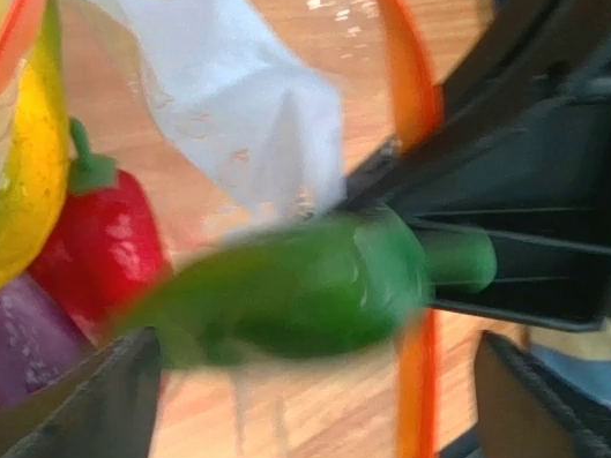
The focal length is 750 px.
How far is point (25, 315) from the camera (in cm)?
27.3
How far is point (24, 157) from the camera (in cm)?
21.3
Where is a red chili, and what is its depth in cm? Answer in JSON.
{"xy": [103, 258], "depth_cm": 27.9}
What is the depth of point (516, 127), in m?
0.155
